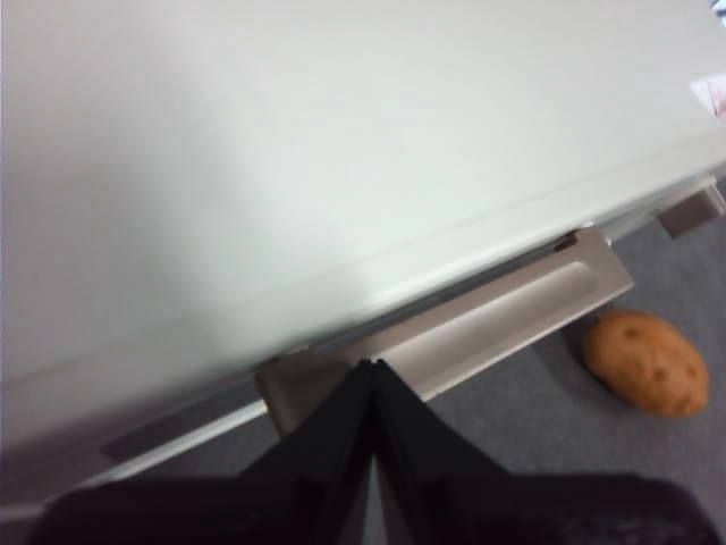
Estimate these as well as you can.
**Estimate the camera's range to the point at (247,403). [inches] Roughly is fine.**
8 in

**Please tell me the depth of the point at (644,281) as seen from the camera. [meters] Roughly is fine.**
0.46 m

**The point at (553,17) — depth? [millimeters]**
203 mm

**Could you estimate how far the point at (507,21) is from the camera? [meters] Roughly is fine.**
0.19 m

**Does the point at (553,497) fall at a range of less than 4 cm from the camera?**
no

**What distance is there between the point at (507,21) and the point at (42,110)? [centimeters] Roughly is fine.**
16 cm

